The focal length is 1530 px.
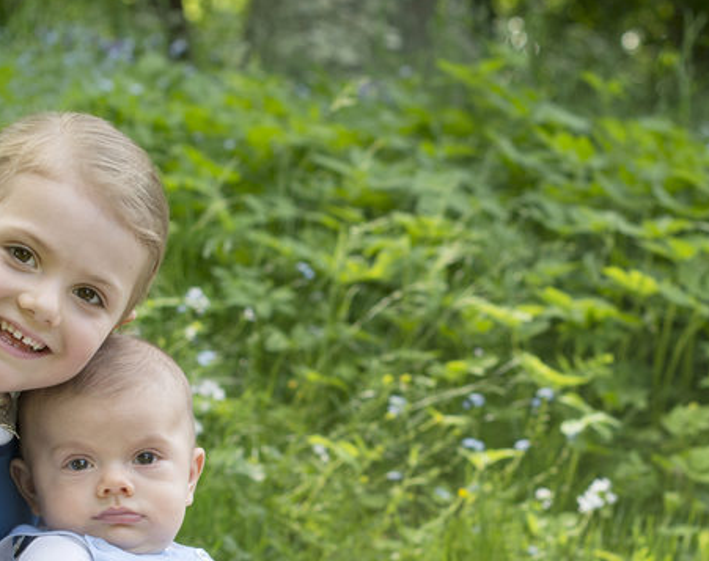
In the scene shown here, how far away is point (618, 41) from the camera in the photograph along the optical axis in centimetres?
1079

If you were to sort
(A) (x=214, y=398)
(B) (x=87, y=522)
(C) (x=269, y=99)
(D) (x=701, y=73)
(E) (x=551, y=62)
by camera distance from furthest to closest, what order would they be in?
(D) (x=701, y=73) → (E) (x=551, y=62) → (C) (x=269, y=99) → (A) (x=214, y=398) → (B) (x=87, y=522)

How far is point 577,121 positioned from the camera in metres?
6.12

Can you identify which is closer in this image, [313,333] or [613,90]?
[313,333]

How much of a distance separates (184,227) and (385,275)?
74 centimetres

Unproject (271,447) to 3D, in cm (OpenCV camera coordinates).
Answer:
(-26, 52, 475)

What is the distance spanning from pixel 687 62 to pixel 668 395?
3308 mm

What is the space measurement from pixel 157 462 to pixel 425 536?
215cm

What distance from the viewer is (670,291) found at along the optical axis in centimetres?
527

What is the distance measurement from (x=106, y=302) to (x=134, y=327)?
2.47m

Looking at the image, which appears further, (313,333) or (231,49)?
(231,49)

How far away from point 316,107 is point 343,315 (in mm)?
1469

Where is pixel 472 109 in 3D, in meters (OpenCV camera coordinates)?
(0.49, -0.71, 6.45)

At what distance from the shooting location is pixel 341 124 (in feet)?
19.9

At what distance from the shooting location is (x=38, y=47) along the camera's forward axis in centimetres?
738

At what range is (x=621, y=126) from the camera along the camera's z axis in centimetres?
623

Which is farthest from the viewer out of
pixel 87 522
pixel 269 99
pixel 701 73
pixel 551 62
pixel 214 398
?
pixel 701 73

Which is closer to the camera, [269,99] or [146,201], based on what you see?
[146,201]

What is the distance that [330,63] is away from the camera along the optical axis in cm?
792

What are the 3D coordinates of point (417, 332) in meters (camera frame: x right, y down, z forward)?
(0.22, 0.18, 5.32)

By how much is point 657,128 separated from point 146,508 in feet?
13.8

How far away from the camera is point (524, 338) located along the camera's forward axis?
5.23 meters

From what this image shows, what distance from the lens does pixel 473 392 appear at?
5.16 meters
